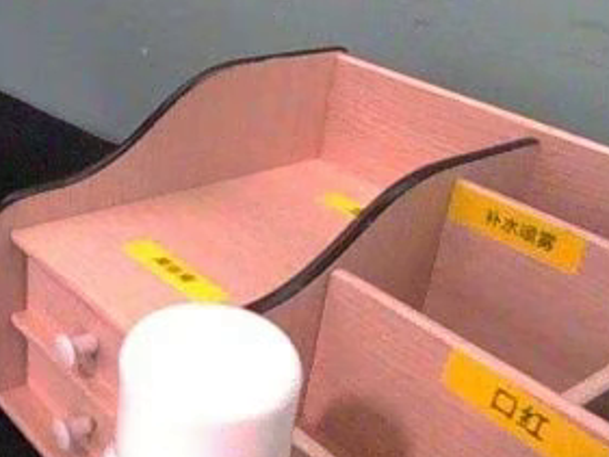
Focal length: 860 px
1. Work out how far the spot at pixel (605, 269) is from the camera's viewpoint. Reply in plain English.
It's roughly 0.286 meters from the lens.
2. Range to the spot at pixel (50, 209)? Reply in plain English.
Depth: 0.327 meters.
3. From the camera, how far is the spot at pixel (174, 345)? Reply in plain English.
0.160 meters from the camera.
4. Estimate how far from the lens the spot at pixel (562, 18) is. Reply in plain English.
It's about 0.421 meters away.
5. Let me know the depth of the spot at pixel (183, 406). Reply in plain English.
About 0.148 meters.
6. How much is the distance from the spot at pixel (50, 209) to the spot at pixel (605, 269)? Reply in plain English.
It comes to 0.197 meters.
